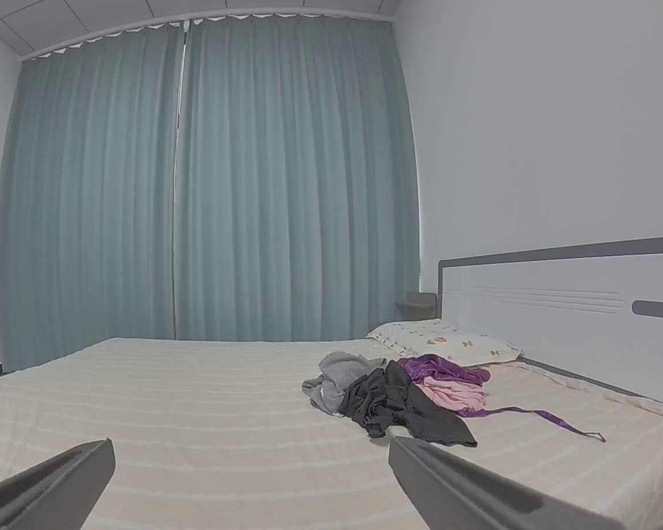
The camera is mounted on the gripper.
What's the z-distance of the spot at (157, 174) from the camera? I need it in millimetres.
1802 mm.
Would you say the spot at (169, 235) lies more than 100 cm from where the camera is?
Yes.
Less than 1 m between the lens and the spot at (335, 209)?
No.
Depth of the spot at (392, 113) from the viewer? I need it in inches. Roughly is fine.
86 in.
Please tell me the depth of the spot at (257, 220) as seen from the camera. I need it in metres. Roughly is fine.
1.94 m.
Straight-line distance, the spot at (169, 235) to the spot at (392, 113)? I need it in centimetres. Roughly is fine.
184 cm.
